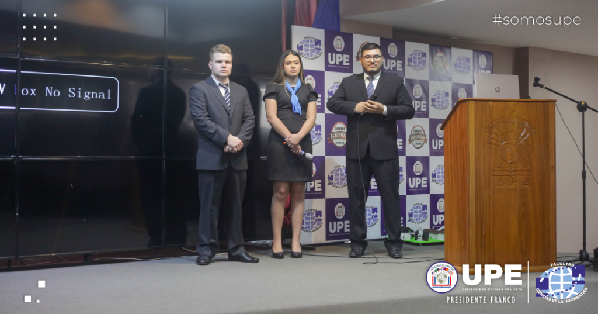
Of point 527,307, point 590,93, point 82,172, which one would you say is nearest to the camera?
point 527,307

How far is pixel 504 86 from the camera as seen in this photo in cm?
310

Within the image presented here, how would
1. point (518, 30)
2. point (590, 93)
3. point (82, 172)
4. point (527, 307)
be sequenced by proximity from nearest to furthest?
point (527, 307) → point (82, 172) → point (518, 30) → point (590, 93)

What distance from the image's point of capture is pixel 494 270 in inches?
108

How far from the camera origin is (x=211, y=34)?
3.96 metres

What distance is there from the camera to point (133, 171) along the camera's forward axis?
363 cm

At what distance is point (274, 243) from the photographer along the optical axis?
365cm

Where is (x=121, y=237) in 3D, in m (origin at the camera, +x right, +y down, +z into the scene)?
(-1.42, 0.64, 3.57)

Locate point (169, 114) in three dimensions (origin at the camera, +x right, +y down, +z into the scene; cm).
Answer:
(-110, -36, 377)

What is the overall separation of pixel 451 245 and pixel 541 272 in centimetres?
55

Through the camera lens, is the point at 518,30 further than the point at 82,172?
Yes

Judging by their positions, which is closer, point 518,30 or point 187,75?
point 187,75

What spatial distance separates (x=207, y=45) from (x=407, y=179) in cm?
259

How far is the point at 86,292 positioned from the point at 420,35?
4.83 m

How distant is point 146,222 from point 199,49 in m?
1.55

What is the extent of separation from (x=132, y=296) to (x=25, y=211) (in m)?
1.40

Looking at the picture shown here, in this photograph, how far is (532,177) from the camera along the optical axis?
9.29ft

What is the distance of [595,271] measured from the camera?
2.97 meters

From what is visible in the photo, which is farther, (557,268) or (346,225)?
(346,225)

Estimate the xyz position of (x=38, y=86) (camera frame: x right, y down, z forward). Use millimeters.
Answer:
(-1949, -524, 3330)

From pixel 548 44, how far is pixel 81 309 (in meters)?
6.39

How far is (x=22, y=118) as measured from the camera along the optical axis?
3291 mm

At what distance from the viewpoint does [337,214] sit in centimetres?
454
